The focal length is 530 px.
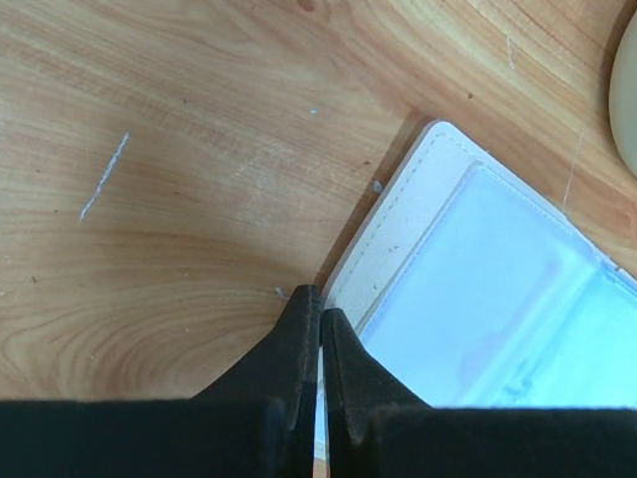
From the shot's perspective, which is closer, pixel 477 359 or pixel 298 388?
pixel 298 388

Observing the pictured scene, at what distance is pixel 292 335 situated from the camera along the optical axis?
0.378ft

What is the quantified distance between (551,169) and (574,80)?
0.092ft

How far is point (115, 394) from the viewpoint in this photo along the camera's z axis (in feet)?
0.450

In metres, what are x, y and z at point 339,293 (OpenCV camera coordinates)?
(0.006, 0.016, 0.151)

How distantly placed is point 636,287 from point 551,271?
5.5cm

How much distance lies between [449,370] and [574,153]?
82 millimetres

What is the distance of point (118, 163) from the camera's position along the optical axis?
12.2cm

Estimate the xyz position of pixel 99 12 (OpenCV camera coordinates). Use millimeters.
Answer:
(-46, -47, 113)

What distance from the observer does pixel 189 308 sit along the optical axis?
0.138 m

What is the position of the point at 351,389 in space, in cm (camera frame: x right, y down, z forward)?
(0.5, 2.5, 8.7)

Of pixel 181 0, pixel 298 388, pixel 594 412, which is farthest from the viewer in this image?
pixel 181 0

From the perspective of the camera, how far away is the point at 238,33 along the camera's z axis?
0.124 metres

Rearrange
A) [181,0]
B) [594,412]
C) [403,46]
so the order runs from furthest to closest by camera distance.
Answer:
[403,46] > [181,0] > [594,412]

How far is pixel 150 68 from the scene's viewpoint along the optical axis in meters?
0.119

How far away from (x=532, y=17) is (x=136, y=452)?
160 mm

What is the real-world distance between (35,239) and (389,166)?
0.091 meters

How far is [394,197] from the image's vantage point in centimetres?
15.0

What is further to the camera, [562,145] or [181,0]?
[562,145]

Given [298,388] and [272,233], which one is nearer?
[298,388]

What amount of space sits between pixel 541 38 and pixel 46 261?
14.7 centimetres

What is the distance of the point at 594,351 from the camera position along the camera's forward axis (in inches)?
7.57

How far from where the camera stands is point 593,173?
0.180 meters
